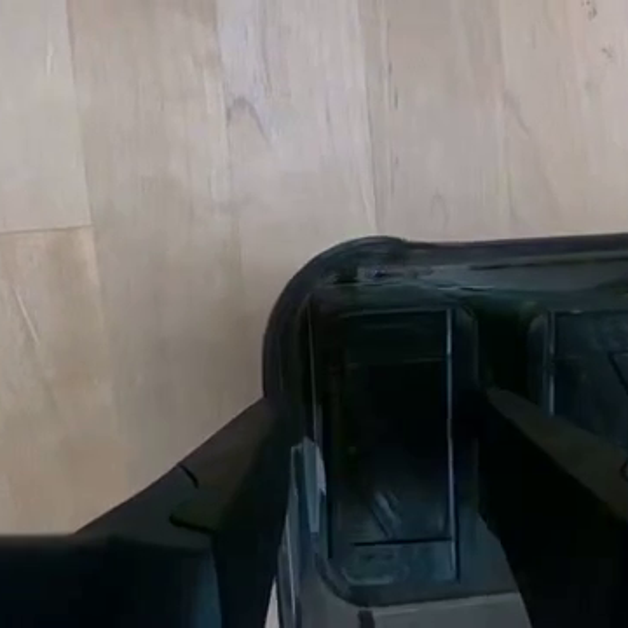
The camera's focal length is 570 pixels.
The end effector reaches the dark grey block @ 384,428 with its fingertips after moving 0.1 cm right, 0.1 cm down and 0.5 cm back.
